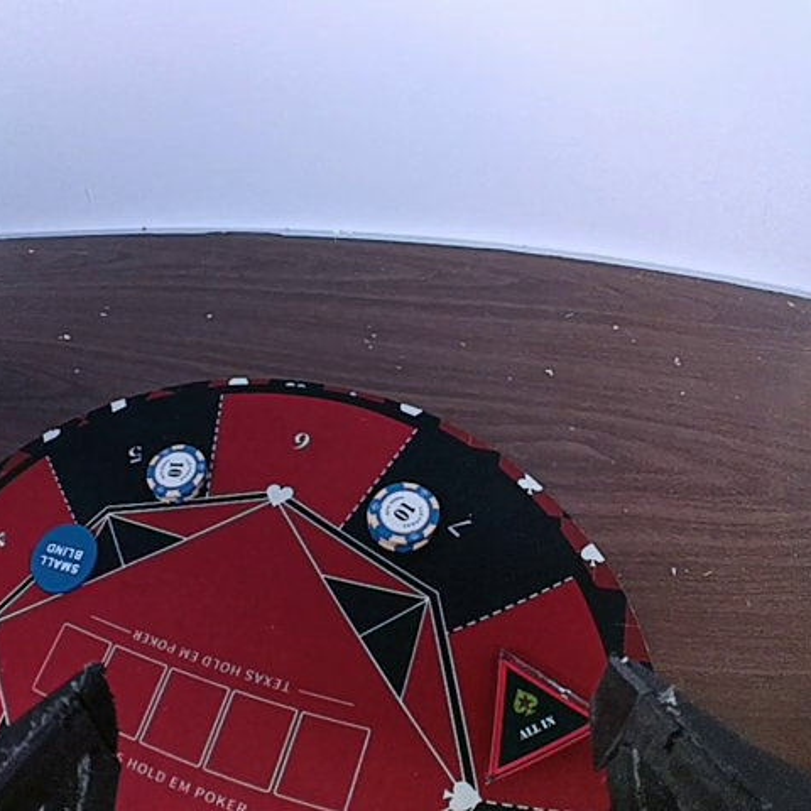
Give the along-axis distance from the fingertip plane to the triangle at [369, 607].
Around 16.1 cm to go.
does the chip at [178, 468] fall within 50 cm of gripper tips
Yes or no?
yes
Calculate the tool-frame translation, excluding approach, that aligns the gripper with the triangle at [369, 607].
The gripper should go 0.8 cm to the right and 13.0 cm down.
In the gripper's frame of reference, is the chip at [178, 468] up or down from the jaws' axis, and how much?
The TCP, moving up or down in the end effector's frame to center on the chip at [178, 468], needs to go 9.4 cm down.
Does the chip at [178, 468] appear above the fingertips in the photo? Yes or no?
Yes.
